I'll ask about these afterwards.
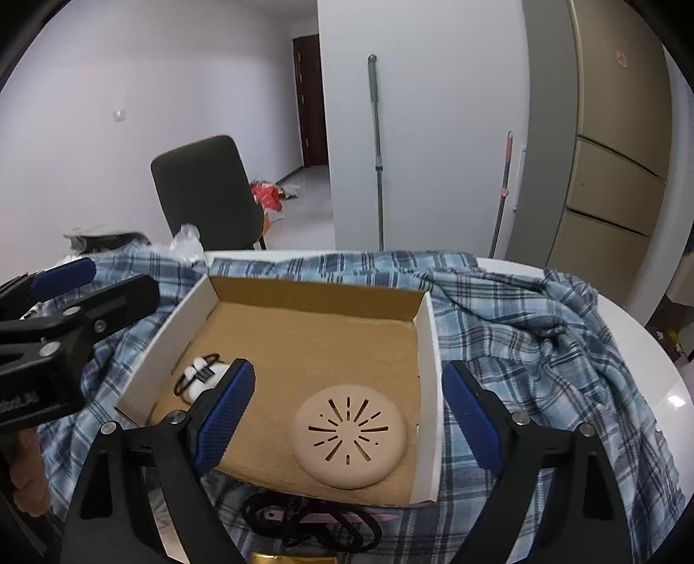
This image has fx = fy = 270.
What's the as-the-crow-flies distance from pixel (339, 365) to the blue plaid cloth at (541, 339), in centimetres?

21.1

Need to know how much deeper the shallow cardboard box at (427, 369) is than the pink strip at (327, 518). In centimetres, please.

7.2

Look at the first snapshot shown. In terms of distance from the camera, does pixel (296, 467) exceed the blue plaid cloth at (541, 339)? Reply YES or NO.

NO

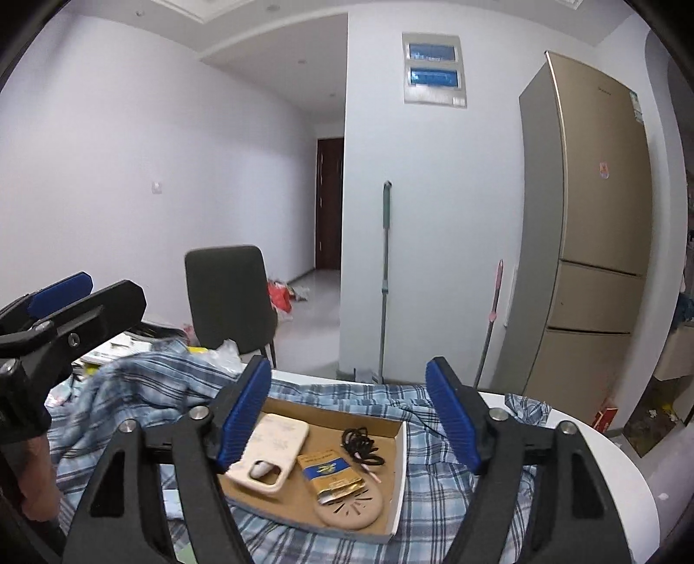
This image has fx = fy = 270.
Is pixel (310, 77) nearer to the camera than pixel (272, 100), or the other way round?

pixel (310, 77)

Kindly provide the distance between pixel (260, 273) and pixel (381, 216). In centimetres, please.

65.7

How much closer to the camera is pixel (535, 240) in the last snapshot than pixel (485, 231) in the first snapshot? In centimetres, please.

27.3

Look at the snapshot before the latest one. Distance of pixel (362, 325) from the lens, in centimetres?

26.4

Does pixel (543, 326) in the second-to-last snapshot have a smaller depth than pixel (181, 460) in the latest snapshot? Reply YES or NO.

NO

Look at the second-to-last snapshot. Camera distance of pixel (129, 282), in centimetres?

8.5

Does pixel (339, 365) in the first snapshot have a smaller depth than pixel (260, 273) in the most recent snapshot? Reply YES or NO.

YES

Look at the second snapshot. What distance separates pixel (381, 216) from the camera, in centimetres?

131.2

